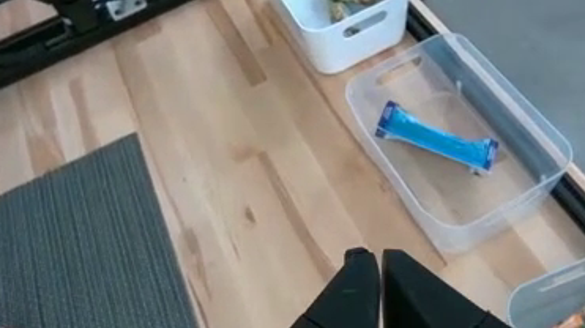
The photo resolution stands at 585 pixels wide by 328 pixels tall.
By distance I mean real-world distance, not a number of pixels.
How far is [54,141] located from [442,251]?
1.621 feet

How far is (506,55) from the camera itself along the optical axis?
1.634 metres

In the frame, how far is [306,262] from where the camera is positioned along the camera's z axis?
51.0cm

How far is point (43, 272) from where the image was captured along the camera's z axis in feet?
1.873

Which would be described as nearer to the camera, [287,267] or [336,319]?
[336,319]

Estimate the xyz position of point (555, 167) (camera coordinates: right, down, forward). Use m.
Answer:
(0.244, 0.003, 0.456)

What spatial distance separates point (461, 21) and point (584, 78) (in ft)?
1.481

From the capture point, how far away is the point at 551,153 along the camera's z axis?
45.3cm

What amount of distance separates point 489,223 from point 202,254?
0.946 feet

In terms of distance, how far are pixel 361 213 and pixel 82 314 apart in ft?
0.988

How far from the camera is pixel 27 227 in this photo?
0.608 meters

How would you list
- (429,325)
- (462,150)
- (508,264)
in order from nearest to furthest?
(429,325)
(508,264)
(462,150)

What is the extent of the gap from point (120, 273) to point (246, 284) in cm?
13.9

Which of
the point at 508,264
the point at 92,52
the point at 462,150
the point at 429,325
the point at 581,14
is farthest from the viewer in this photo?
the point at 581,14

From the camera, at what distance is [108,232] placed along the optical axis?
58.0 centimetres

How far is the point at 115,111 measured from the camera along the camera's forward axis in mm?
679

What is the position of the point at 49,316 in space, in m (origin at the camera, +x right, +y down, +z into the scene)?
(-0.247, 0.156, 0.541)

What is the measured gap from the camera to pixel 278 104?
2.057 ft

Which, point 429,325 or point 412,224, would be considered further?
point 412,224

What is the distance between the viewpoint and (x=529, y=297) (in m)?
0.385

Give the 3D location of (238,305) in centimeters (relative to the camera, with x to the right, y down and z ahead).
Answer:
(-5.1, 13.8, 50.1)

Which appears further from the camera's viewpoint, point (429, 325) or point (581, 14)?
point (581, 14)

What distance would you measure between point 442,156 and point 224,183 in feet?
0.788
